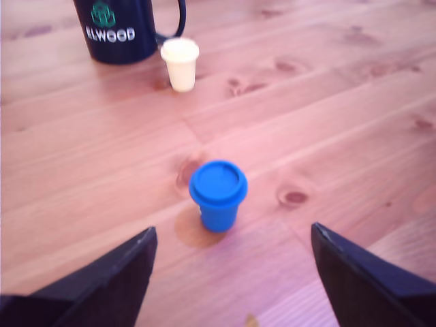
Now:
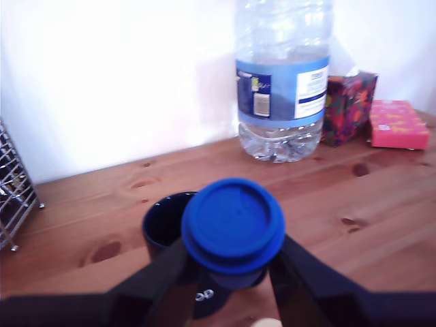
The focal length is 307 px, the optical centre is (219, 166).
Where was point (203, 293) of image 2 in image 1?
[126, 31]
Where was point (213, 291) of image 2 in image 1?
[134, 33]
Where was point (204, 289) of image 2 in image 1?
[127, 28]
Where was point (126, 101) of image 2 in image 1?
out of view
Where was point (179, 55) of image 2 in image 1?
out of view
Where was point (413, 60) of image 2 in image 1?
out of view
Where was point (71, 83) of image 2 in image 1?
out of view
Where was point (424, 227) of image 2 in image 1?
[329, 16]
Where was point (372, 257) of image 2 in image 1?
[281, 32]
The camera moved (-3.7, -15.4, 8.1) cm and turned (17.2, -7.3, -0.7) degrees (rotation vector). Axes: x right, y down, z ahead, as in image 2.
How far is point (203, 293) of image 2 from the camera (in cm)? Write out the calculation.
Same point in image 1: (126, 31)
Lens distortion: small
Without the rotation = (126, 31) rotated by (-17.2, 7.3, 0.7) degrees = (174, 132)
Shift in y = 132 - 293 = -161 px
Pixels from centre = 132 - 166 = -34 px
Depth = (focal length * move down - pixels from centre * move ahead) / shift = (307 * (-15.4) - (-34) * 8.1) / (-161) = (-4727.8 - (-275.4)) / (-161) = -4452.4 / (-161) = 27.7 cm
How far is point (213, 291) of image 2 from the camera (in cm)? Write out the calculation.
Same point in image 1: (134, 33)
Lens distortion: small
Without the rotation = (134, 33) rotated by (-17.2, 7.3, 0.7) degrees = (181, 134)
Shift in y = 134 - 291 = -157 px
Pixels from centre = 134 - 166 = -32 px
Depth = (focal length * move down - pixels from centre * move ahead) / shift = (307 * (-15.4) - (-32) * 8.1) / (-157) = (-4727.8 - (-259.2)) / (-157) = -4468.6 / (-157) = 28.5 cm
